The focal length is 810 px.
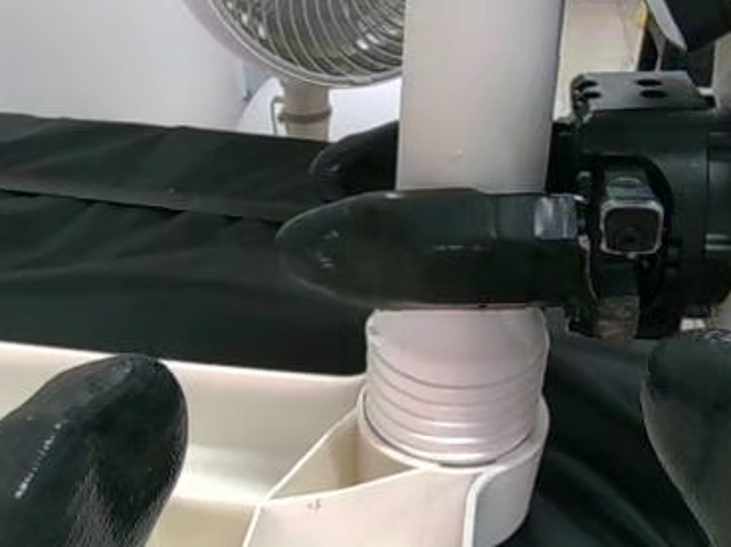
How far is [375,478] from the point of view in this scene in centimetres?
24.9

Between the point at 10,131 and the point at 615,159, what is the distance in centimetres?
41.7

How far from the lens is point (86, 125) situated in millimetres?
515

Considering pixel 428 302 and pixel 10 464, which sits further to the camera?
pixel 428 302

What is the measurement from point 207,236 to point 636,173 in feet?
0.808

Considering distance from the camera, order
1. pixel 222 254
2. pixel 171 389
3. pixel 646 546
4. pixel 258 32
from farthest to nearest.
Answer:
pixel 258 32
pixel 222 254
pixel 646 546
pixel 171 389

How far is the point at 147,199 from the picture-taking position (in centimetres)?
42.1

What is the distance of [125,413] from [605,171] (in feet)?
0.463

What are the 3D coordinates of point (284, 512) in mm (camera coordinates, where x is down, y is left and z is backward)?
(66, 22, -221)

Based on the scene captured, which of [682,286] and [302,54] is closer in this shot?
[682,286]

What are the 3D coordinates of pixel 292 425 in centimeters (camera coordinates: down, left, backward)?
(5.1, 2.4, -26.9)

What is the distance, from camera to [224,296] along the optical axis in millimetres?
351

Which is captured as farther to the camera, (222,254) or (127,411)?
(222,254)

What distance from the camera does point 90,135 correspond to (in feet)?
1.643

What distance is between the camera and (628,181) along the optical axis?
188mm

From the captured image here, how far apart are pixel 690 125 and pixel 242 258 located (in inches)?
9.02

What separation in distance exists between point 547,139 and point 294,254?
0.223ft

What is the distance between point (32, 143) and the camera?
0.482 metres

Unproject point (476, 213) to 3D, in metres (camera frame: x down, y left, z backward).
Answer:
(-0.013, -0.024, -0.179)

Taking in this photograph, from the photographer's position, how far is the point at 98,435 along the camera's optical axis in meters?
0.078

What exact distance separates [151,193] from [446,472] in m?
0.261

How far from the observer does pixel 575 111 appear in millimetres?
207

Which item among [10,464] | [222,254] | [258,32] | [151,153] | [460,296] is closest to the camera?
[10,464]
